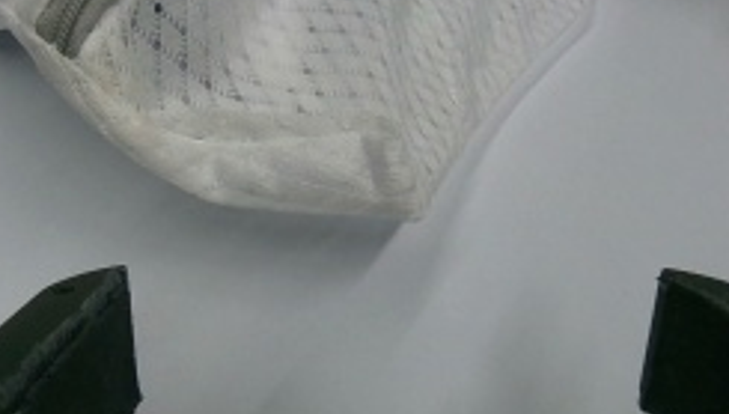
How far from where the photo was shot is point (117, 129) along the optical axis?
146 mm

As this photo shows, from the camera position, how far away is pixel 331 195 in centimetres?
15.3

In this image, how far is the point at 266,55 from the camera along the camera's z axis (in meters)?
0.184

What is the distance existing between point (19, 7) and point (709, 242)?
0.633ft

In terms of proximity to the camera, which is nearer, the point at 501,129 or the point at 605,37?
the point at 501,129

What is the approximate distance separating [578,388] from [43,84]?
6.50 inches

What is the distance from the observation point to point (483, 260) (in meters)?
0.164

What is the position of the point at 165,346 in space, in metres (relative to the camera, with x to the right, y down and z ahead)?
(-0.043, 0.030, 0.135)

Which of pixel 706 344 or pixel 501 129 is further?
pixel 501 129

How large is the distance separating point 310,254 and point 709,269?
0.105 m

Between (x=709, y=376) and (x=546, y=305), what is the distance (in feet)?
0.235

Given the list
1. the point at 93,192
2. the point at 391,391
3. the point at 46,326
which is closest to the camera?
the point at 46,326

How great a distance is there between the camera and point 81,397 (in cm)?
7.5

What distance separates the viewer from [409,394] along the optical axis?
136mm

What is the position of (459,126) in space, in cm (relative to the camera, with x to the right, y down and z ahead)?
(2.7, -2.3, 19.3)

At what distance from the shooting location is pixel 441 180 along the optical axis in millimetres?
179

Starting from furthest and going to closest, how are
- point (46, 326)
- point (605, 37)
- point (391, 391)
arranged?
point (605, 37), point (391, 391), point (46, 326)

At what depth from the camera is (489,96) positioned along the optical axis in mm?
206

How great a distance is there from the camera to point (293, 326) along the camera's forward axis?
0.471ft

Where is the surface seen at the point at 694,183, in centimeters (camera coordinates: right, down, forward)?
(9.7, -0.7, 19.5)

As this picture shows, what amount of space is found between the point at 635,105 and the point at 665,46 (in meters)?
0.042

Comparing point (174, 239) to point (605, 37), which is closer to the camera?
point (174, 239)

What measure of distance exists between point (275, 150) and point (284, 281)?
0.031m
